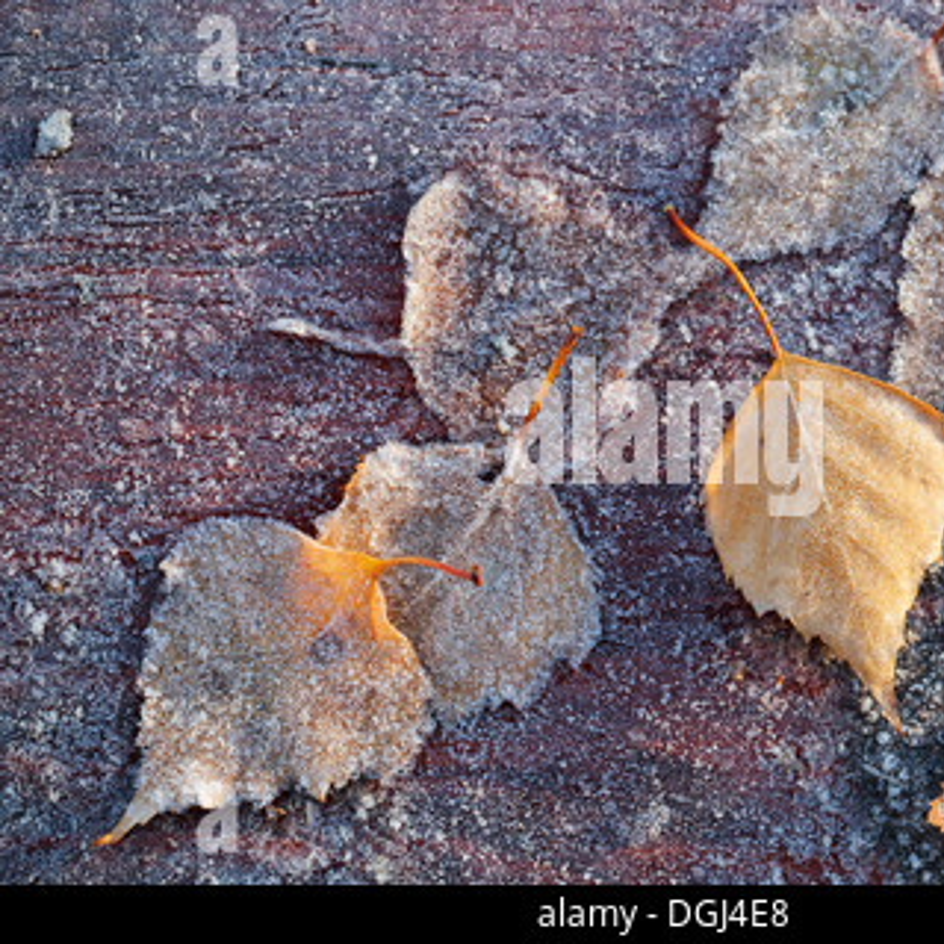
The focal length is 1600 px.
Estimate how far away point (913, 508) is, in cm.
16.9
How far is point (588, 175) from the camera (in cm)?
17.7
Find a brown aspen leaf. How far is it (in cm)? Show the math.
Location: (830, 505)
Endpoints: (671, 210), (895, 724)
Size in pixels = √((895 - 671)² + (724 - 210)²) = 561 px
Actual size ≈ 5.9 cm
Distance from the camera = focal length × actual size / size in pixels = 1600 × 5.9 / 561 = 16.8 cm
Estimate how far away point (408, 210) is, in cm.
17.7
